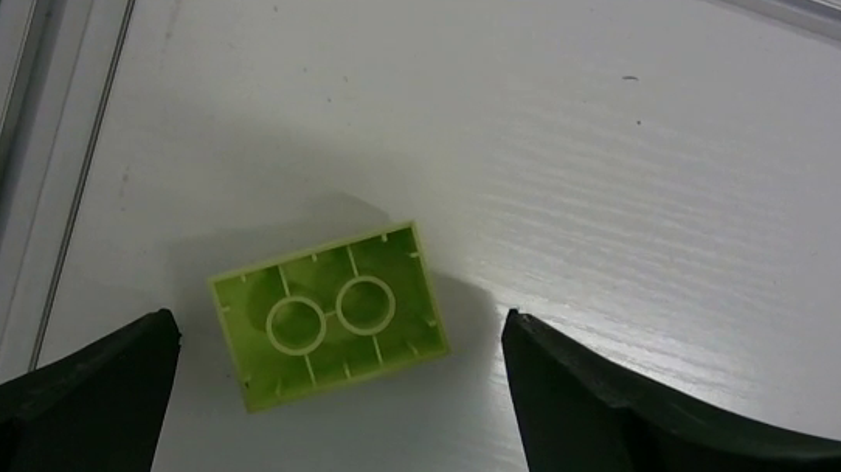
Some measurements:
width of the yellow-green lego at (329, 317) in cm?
I'd say 3.1 cm.
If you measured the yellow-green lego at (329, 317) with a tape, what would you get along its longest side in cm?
I'd guess 4.8 cm.
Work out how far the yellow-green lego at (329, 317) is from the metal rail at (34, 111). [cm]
Around 8.9 cm, point to point.
